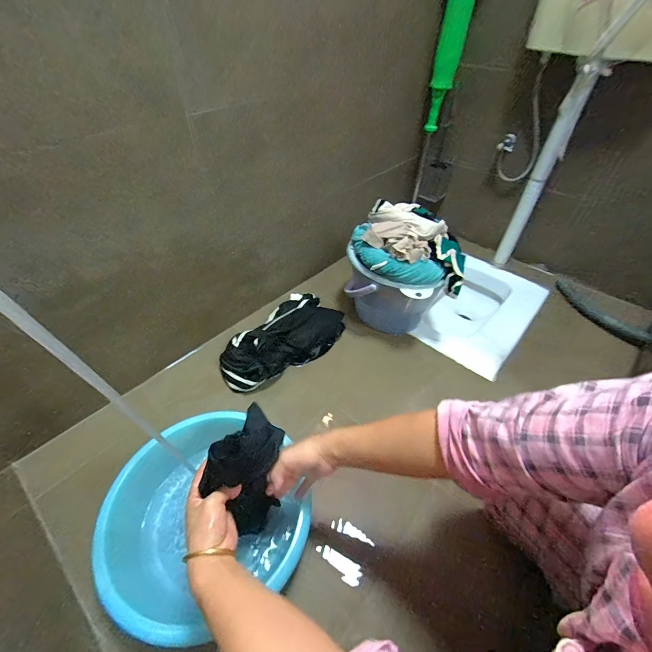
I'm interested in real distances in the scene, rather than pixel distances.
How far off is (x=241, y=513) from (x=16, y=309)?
1.699 feet

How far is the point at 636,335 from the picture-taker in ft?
3.38

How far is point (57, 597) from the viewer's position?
54.5 centimetres

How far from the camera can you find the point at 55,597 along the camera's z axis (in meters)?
0.54

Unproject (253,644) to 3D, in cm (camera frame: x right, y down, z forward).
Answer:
(-6.3, 27.8, 28.9)

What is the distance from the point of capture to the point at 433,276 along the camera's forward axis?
32.41 inches

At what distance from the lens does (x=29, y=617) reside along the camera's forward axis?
498 millimetres

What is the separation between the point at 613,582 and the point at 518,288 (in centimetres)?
121.1

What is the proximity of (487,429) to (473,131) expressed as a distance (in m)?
1.08

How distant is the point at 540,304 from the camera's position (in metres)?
1.22

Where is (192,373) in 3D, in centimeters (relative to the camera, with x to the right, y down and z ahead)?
(-36.8, 13.1, 90.9)

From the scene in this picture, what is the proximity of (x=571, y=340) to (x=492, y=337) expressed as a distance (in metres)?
0.23

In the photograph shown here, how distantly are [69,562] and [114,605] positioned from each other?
226 mm

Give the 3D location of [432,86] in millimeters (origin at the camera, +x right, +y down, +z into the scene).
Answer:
(314, -707, 977)

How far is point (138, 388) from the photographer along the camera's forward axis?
81.2cm

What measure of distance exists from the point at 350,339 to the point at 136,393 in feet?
1.93

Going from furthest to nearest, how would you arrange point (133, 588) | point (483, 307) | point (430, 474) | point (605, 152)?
point (483, 307)
point (605, 152)
point (133, 588)
point (430, 474)

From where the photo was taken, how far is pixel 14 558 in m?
0.56

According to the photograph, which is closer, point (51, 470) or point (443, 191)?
point (51, 470)

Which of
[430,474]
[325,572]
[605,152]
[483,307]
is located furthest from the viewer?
[483,307]

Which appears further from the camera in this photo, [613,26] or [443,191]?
[443,191]

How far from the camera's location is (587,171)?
3.494ft

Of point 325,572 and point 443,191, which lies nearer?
point 325,572
